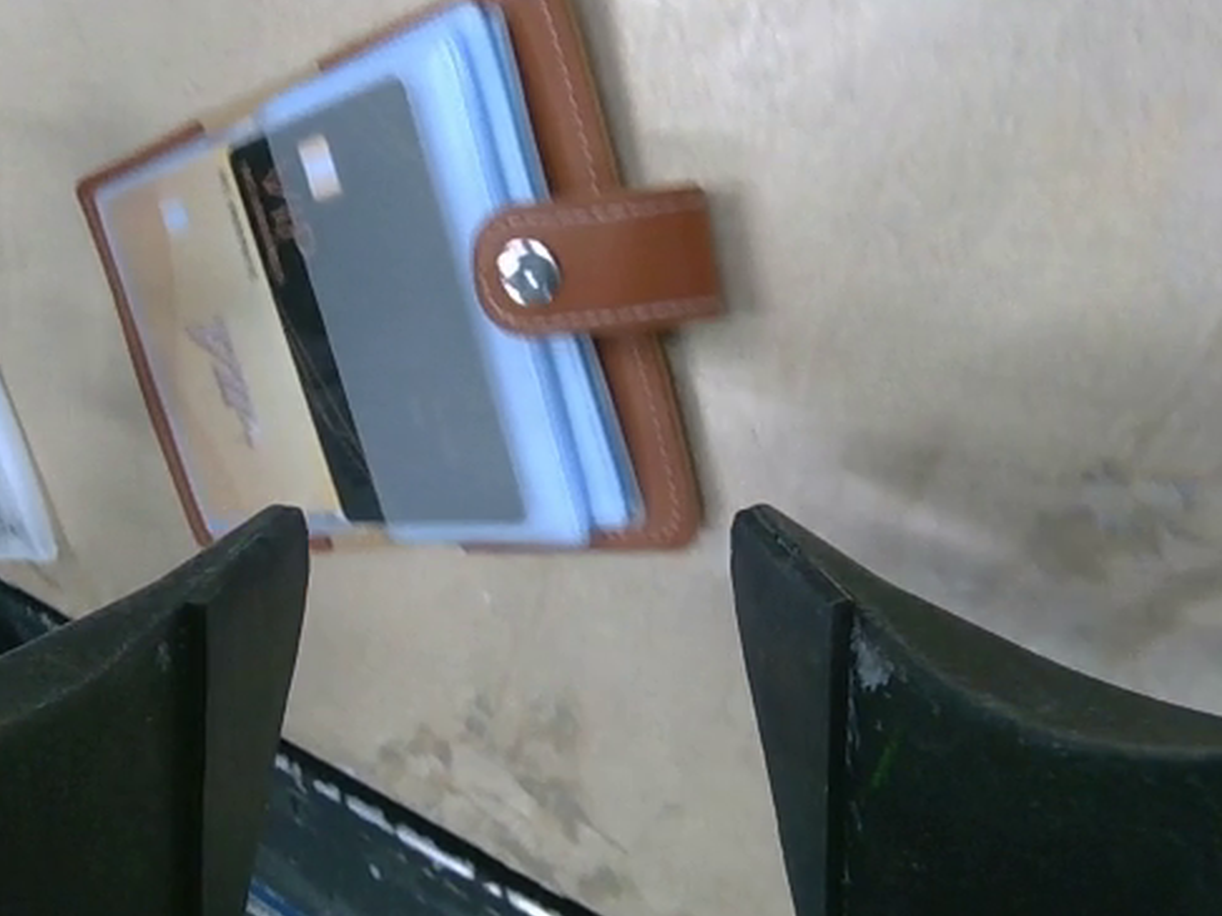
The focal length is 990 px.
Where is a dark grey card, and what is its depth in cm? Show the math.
Pixel: (355, 176)
Edges: (332, 106), (467, 521)
Size in the image = sqrt((467 - 332)^2 + (521 - 106)^2) = 436 px
True size ≈ 8.4 cm
Distance from the camera = focal length * true size / size in the image = 990 * 8.4 / 436 = 19.1 cm
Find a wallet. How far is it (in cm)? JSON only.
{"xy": [628, 272], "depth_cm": 15.4}
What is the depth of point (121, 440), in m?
0.292
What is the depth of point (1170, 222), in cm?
12.5
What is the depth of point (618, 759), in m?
0.213
